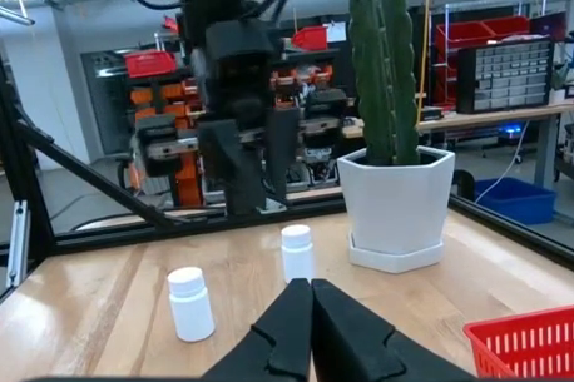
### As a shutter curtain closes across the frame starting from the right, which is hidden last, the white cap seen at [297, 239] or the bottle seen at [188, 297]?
The bottle

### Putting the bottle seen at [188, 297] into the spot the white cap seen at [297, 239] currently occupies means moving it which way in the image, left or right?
Right

